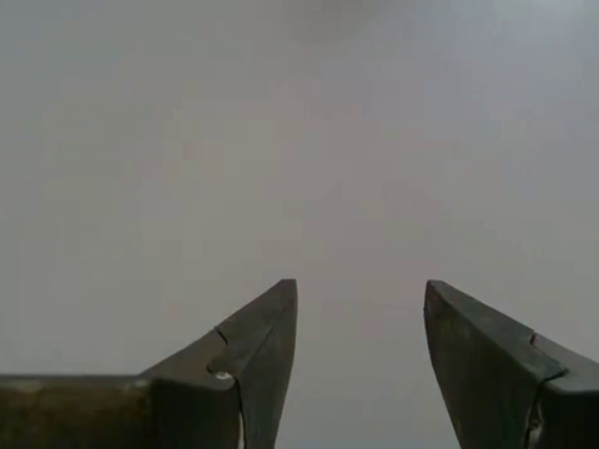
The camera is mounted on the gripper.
Prompt: Distance of the surface at (479, 282) from the lens? In centimetres, please.
Response: 19.7

Prompt: Tell me the distance from the camera to the surface at (539, 50). In centimetres, please.
Response: 25.5

Prompt: Is the surface at (432, 428) nearer the camera than the surface at (348, 89), or is it the reverse?
Response: surface at (432, 428)

Prompt: Determine whether the surface at (585, 157) is positioned at a distance of less than 9.5cm from the camera.
Response: nope

